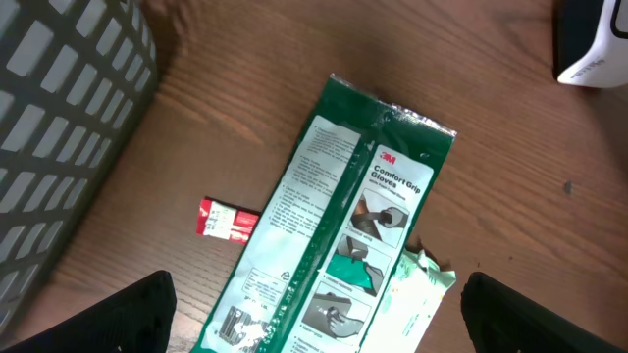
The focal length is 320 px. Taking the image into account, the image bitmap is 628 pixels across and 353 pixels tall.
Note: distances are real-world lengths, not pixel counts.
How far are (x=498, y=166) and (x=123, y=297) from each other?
37.5 cm

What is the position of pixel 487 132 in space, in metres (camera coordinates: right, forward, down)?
(0.192, 0.356, -0.050)

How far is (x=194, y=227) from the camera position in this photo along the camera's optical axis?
0.307 metres

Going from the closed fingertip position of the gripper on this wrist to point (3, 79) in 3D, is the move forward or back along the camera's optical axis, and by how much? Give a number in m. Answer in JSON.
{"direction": "forward", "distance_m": 0.057}

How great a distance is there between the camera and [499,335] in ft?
0.255

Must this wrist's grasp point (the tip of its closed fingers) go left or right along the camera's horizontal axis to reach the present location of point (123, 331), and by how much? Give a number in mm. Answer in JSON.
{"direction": "left", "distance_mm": 44}

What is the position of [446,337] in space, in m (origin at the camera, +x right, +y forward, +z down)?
(0.133, 0.322, 0.164)

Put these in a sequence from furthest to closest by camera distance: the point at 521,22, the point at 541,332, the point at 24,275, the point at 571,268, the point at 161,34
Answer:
the point at 521,22 → the point at 571,268 → the point at 161,34 → the point at 24,275 → the point at 541,332

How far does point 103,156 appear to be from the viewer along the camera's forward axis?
0.280 meters

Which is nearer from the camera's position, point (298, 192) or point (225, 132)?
point (298, 192)

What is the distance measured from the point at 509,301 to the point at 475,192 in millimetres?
302

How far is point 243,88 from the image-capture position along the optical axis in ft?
1.081

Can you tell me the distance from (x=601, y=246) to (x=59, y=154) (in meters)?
0.526

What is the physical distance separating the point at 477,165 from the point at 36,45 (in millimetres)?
375

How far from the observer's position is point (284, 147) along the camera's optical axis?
0.327 meters

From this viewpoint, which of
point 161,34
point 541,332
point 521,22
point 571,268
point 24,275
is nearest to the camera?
point 541,332

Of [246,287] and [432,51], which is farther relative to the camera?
[432,51]

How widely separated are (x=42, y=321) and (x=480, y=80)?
50.1 centimetres

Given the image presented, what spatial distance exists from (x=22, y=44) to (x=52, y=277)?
22.8 cm

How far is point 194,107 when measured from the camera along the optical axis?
32.1cm

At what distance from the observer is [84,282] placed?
0.950ft

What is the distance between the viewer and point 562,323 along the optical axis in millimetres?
64

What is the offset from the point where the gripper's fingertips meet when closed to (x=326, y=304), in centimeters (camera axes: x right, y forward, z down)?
(1.0, 19.0, 8.0)

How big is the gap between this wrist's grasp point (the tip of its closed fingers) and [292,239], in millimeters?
200

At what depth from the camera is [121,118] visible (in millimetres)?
277

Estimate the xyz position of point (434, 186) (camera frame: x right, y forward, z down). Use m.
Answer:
(0.126, 0.341, 0.010)

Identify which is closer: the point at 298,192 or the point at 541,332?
the point at 541,332
